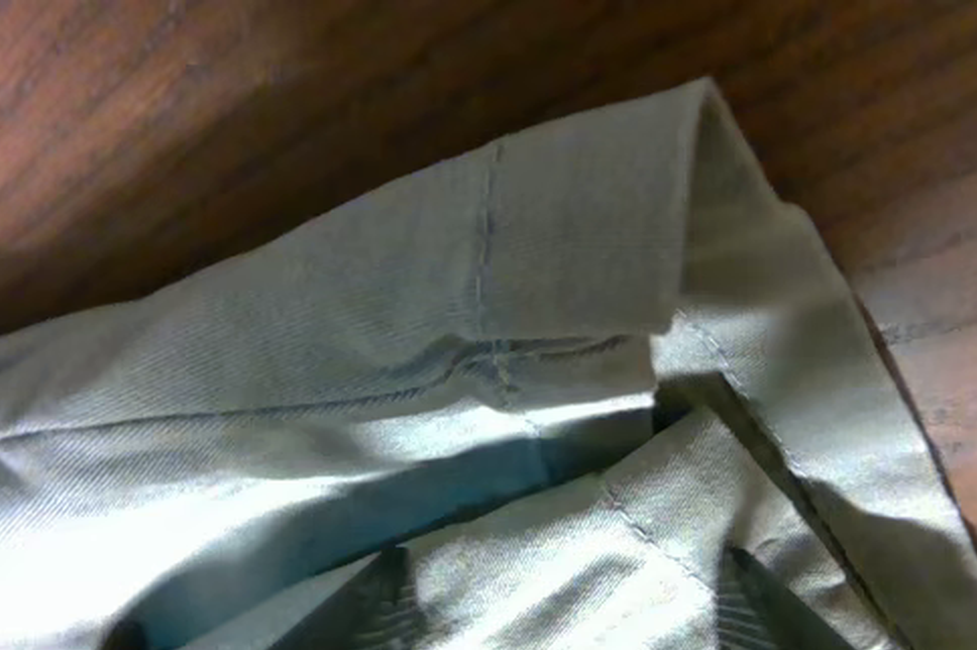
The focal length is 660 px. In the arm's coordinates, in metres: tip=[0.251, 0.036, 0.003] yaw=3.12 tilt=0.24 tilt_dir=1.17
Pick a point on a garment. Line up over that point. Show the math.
Garment: at (669, 435)
Where the gripper would land: (570, 558)
Error right in the picture: about 0.012 m
Error up in the picture: about 0.024 m
Picture right, in the arm's axes = (cos(yaw), sin(yaw)) = (cos(3.12), sin(3.12)) = (-1.000, 0.022)
Picture up, in the arm's axes = (-sin(yaw), cos(yaw)) = (-0.022, -1.000)
Move = error right * picture right + error up * picture up = 0.012 * (-1.000, 0.022) + 0.024 * (-0.022, -1.000) = (-0.013, -0.024) m
Target = tip + move = (0.251, 0.036) + (-0.013, -0.024) = (0.238, 0.012) m
Length of the move = sqrt((-0.013)^2 + (-0.024)^2) = 0.027 m
Lined up before moving (within 0.02 m)? 0.027 >= 0.02, so no
